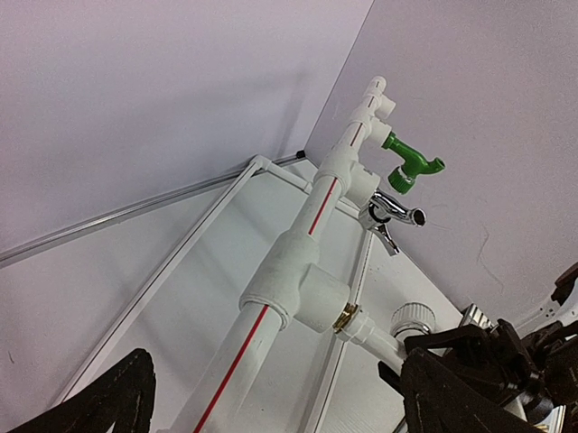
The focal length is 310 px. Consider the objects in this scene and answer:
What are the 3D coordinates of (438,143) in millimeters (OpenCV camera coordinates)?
(411, -176, 722)

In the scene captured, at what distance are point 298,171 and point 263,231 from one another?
29.4cm

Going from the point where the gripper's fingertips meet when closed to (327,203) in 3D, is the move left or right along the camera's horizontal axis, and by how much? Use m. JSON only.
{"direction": "right", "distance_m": 0.038}

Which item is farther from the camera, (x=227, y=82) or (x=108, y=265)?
(x=227, y=82)

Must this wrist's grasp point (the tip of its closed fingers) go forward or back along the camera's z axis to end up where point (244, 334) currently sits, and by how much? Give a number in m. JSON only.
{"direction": "forward", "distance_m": 0.064}

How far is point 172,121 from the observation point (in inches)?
23.38

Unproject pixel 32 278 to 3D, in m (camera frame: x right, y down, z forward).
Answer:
(-0.485, 0.131, 0.455)

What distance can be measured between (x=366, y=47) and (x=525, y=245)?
0.690 m

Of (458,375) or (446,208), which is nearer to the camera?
(458,375)

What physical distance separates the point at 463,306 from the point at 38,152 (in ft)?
3.615

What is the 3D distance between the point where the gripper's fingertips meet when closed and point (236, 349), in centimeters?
6.5

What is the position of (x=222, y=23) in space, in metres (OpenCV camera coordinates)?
(-0.109, -0.350, 0.494)

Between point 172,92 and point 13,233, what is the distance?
0.437 metres

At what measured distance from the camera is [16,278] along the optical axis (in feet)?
1.438

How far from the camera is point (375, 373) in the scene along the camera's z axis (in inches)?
22.29

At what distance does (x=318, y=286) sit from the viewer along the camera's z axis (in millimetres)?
188

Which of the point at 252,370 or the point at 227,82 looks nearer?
the point at 252,370

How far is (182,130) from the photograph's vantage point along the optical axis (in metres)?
0.632

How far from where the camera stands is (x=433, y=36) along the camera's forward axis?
622mm

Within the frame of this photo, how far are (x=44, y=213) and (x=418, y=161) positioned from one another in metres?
0.687

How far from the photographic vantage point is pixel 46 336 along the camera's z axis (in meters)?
0.400

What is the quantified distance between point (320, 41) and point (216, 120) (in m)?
0.336

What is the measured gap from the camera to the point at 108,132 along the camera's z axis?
500mm

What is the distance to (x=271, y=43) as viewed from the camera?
0.611 meters

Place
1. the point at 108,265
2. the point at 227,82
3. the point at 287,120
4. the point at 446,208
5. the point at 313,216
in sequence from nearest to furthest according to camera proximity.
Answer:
the point at 313,216 → the point at 108,265 → the point at 227,82 → the point at 446,208 → the point at 287,120

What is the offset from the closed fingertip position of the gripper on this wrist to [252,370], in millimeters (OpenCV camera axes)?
(-16, 32, 54)

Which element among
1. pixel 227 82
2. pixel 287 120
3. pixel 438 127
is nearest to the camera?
pixel 227 82
